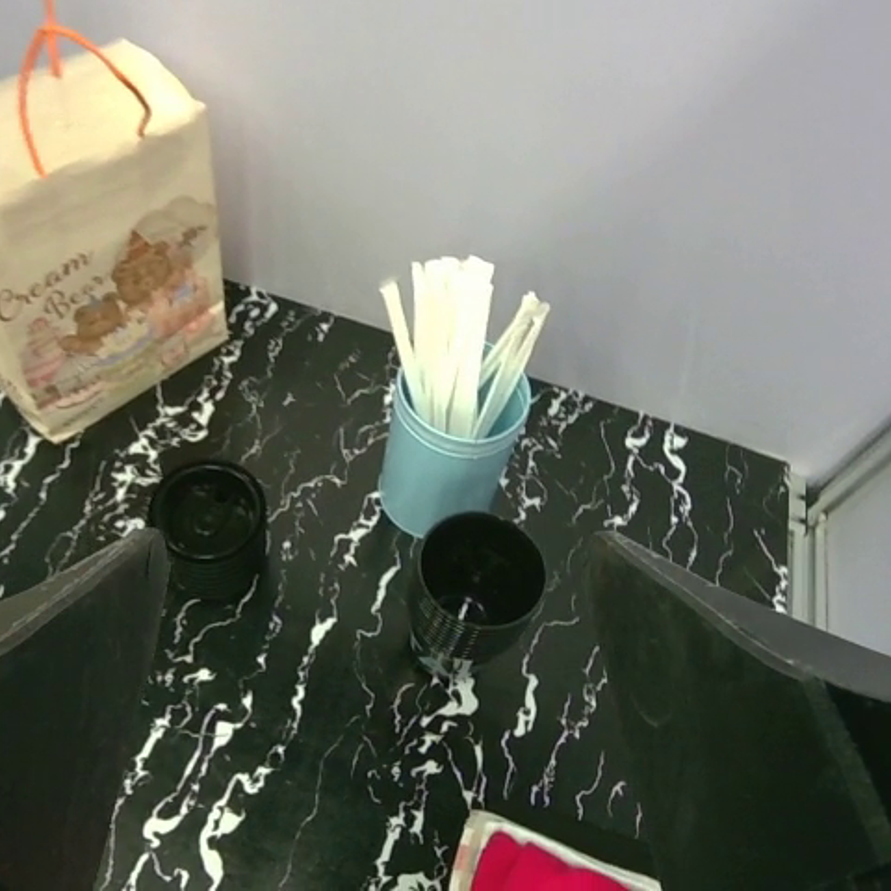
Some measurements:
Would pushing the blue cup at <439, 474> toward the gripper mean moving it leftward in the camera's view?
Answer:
Yes.
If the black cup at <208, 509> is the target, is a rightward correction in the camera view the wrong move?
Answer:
Yes.
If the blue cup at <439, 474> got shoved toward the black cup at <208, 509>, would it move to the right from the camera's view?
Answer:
No.
